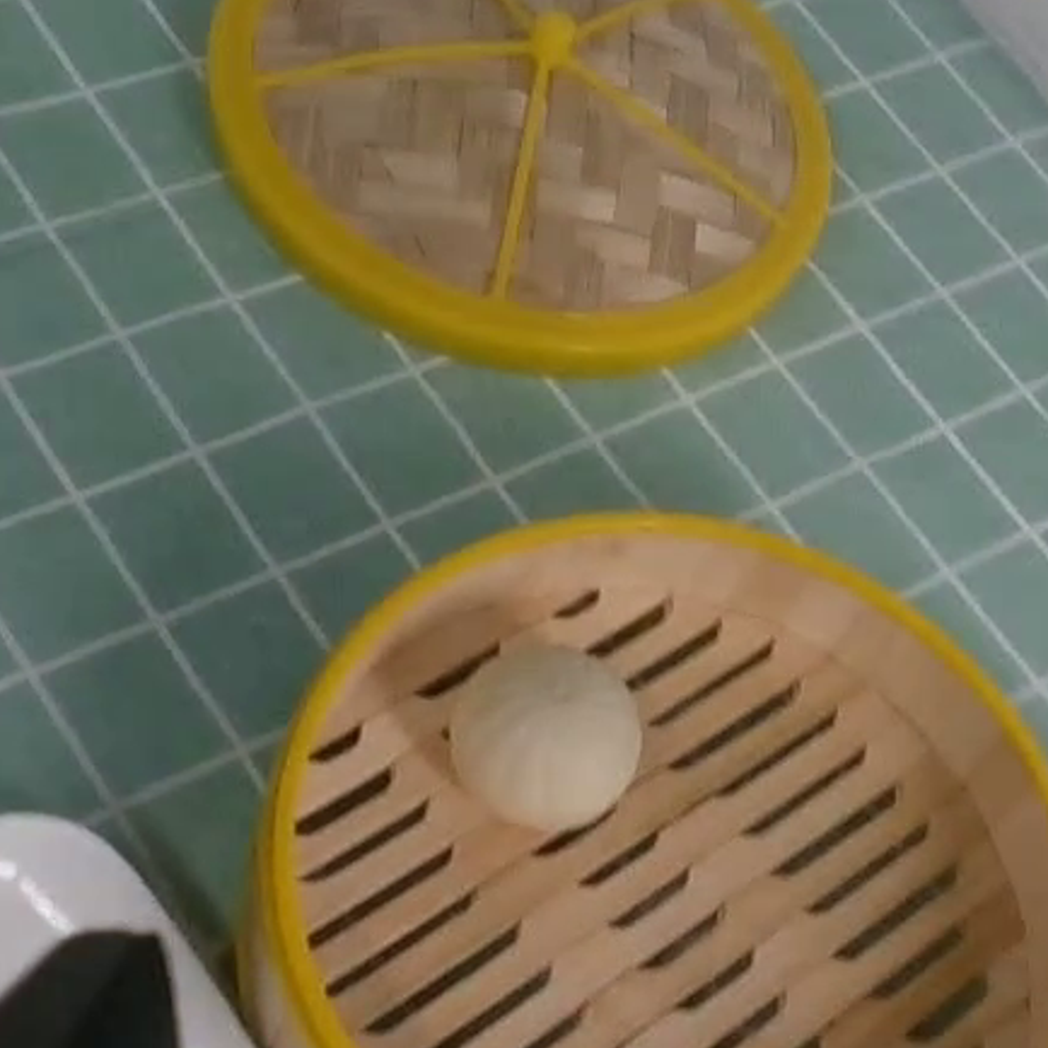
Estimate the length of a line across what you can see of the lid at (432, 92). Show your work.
True size ≈ 22.1 cm
Endpoints: (220, 10), (815, 241)
Size in pixels = √((815 - 220)² + (241 - 10)²) = 638 px
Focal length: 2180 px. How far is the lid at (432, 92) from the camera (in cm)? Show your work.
Depth = focal length × true size / size in pixels = 2180 × 22.1 / 638 = 75.5 cm
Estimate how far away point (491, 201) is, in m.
0.728
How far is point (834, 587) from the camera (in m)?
0.634
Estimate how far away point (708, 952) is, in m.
0.594
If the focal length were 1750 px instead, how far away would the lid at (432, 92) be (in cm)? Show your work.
Depth = focal length × true size / size in pixels = 1750 × 22.1 / 638 = 60.6 cm
